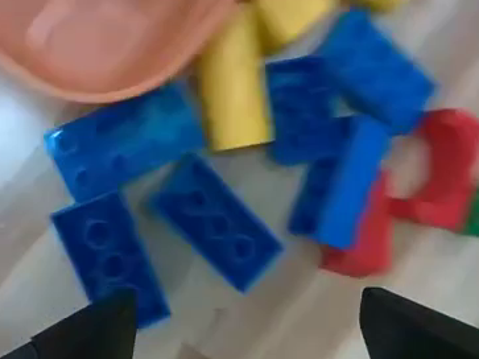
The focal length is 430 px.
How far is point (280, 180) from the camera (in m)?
0.226
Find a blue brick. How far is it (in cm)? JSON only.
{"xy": [139, 133], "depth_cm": 18.1}
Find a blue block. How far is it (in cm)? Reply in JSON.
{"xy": [197, 203], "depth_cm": 19.5}
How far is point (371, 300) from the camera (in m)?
0.098
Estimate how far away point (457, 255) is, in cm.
27.0
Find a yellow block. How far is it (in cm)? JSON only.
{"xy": [230, 64], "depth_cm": 18.0}
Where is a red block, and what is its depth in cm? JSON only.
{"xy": [455, 133], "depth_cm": 22.4}
